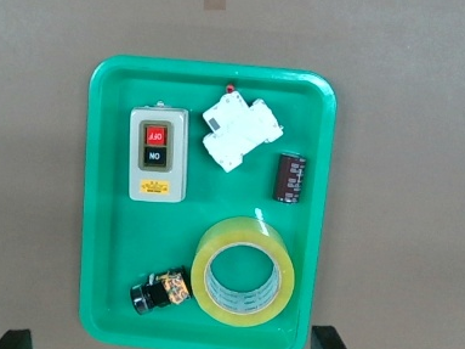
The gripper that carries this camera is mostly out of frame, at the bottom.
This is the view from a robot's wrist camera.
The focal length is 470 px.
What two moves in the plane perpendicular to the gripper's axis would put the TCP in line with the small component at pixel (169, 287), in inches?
1.2 to the left and 4.5 down

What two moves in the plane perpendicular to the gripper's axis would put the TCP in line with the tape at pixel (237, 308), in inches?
1.8 to the right and 5.2 down

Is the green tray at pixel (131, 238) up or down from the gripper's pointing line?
down

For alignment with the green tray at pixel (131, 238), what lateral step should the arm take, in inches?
3.0 to the left

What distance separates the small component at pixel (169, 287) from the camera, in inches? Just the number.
20.9

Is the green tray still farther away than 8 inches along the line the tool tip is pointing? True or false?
true

